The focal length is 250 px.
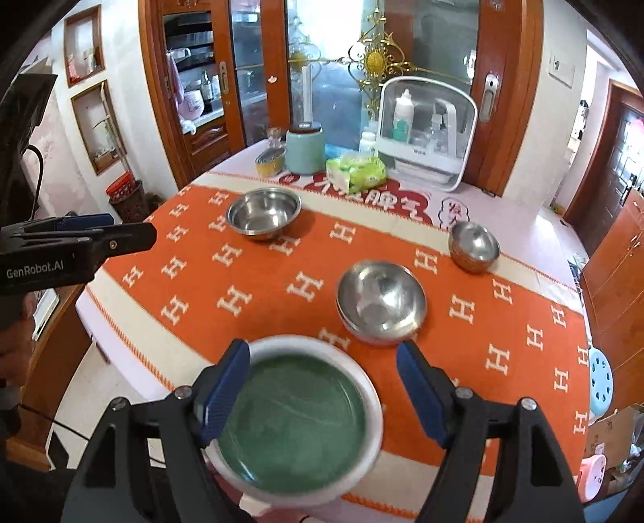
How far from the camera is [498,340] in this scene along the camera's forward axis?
1.072ft

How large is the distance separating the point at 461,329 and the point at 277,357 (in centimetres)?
28.6

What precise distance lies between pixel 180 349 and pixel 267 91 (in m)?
0.874

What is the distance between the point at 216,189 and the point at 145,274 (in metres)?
0.317

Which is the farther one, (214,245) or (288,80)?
(288,80)

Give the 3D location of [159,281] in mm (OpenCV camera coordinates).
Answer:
(-325, 8, 412)

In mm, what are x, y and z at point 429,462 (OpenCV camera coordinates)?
(135, 235, 225)

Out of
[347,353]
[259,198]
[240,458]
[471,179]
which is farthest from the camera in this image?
[471,179]

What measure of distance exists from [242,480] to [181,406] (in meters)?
0.240

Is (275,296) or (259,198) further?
(259,198)

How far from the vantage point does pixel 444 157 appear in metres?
0.519

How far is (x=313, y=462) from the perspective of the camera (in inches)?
9.03

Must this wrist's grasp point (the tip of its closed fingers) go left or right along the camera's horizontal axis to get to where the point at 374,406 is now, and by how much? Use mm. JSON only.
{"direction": "right", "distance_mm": 60}

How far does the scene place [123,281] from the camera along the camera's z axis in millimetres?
411

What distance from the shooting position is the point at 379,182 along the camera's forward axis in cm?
59.0

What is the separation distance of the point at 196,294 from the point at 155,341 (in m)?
0.114

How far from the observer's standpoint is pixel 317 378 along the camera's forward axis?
0.295 m

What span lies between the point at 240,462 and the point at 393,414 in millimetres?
203

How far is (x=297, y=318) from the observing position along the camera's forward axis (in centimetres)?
36.7

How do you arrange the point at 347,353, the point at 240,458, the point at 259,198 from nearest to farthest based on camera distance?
the point at 240,458 < the point at 347,353 < the point at 259,198

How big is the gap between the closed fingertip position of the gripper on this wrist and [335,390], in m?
0.189

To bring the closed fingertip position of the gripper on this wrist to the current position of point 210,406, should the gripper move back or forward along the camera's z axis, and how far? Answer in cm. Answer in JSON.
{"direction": "back", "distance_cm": 5.6}

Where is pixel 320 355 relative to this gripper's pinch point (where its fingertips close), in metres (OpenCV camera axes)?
(-0.005, 0.065, 0.181)

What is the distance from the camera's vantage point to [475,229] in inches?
16.64

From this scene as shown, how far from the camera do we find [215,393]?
7.9 cm

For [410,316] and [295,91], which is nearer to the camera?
[410,316]

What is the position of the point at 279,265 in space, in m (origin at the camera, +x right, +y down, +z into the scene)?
(-0.077, -0.020, 0.434)
